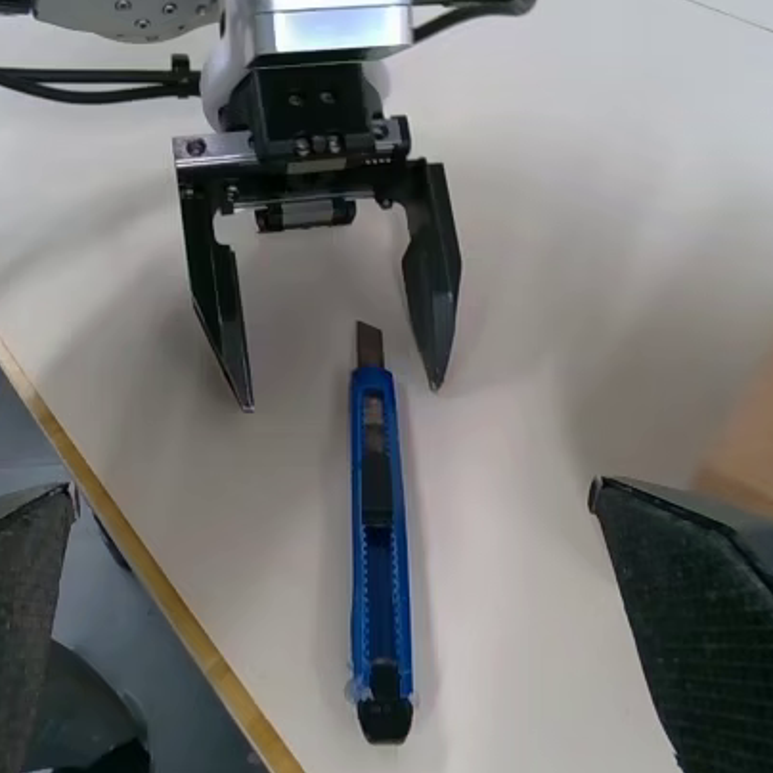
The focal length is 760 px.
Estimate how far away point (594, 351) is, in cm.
25.3
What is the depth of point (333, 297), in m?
0.28
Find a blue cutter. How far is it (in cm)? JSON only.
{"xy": [381, 687], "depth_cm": 19.2}
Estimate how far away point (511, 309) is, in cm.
26.9
